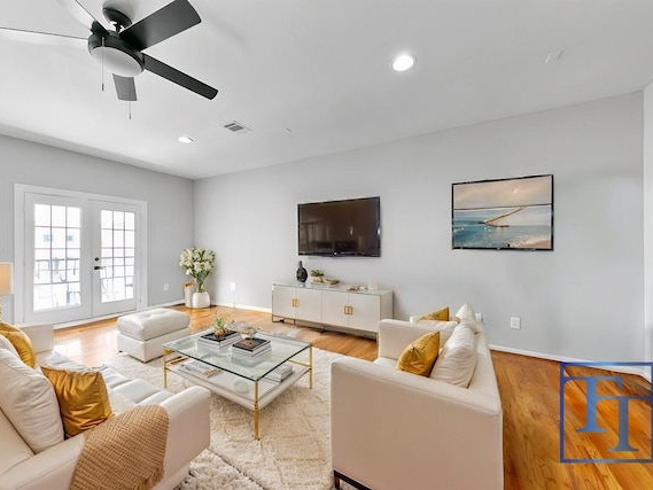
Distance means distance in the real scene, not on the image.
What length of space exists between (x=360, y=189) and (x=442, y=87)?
1757 mm

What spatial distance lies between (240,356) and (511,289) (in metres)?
2.94

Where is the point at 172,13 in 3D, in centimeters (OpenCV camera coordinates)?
(-76, -115, 137)

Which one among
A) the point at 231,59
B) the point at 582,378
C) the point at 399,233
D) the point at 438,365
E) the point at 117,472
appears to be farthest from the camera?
the point at 399,233

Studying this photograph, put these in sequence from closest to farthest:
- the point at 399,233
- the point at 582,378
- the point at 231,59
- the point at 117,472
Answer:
1. the point at 117,472
2. the point at 231,59
3. the point at 582,378
4. the point at 399,233

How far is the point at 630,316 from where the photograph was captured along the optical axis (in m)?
2.77

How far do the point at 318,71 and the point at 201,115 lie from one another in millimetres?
1484

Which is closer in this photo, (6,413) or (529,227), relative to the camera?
(6,413)

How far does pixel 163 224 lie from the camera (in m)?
5.37

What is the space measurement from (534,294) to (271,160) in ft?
13.1

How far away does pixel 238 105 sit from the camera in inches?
109

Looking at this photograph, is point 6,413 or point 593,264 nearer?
point 6,413

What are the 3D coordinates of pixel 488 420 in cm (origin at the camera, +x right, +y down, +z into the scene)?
(62, 68, 111)

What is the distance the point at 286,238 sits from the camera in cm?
480

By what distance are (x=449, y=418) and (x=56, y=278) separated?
5236 mm

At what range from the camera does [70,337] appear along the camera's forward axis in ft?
11.8

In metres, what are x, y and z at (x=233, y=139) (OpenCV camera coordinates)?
(-1.24, -1.40, 3.68)

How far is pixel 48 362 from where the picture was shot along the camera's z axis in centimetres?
204

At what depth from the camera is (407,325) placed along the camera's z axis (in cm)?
230

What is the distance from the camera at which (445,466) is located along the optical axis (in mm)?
1200

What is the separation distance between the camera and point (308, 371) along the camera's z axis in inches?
91.1

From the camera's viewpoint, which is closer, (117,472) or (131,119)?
(117,472)

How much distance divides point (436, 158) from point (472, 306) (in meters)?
1.86
